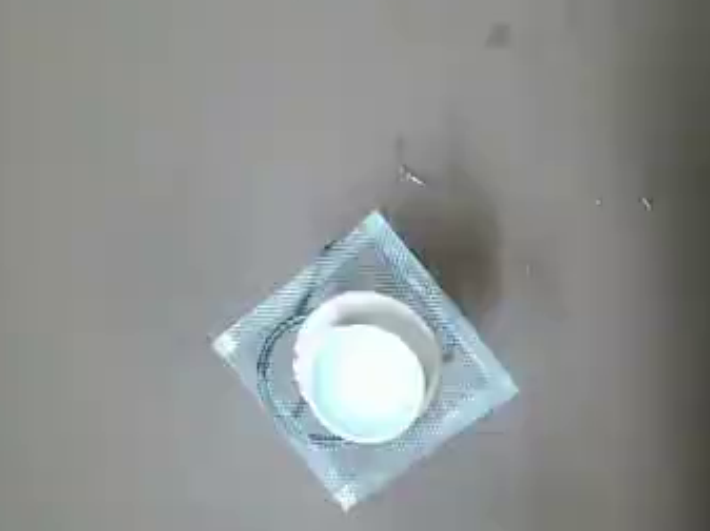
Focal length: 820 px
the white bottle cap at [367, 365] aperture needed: 3 inches
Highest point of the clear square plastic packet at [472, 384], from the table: 5 inches
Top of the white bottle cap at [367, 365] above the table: 6 inches
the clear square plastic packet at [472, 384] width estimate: 5 inches
